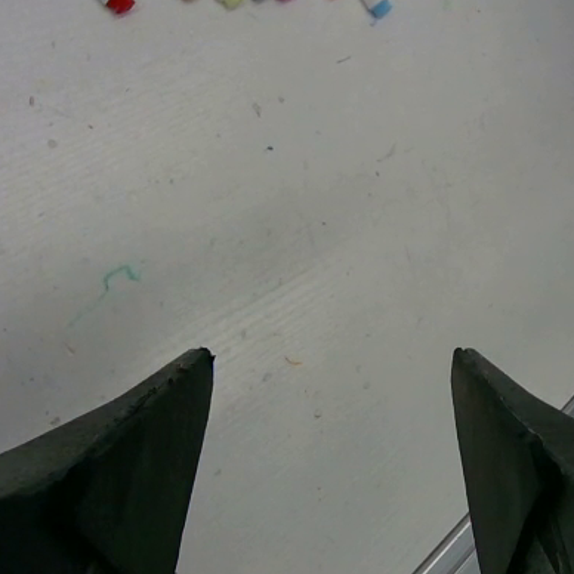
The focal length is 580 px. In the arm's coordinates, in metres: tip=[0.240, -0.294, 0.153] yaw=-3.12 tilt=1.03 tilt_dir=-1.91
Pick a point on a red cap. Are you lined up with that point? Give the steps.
Red cap: pixel (120, 3)
Where the gripper would land if lowered vertically: (194, 334)
Error right in the image: about -0.041 m
Error up in the image: about 0.147 m
Image right, in the arm's axes = (cos(yaw), sin(yaw)) = (cos(-3.12), sin(-3.12)) = (-1.000, -0.022)
Image up, in the arm's axes = (-sin(yaw), cos(yaw)) = (0.022, -1.000)
Move = error right * image right + error up * image up = -0.041 * (-1.000, -0.022) + 0.147 * (0.022, -1.000) = (0.044, -0.146) m
New position = tip + move = (0.240, -0.294) + (0.044, -0.146) = (0.284, -0.440) m
Length of the move = sqrt(0.044^2 + (-0.146)^2) = 0.152 m
Lined up (within 0.02 m)? 0.152 >= 0.02, so no
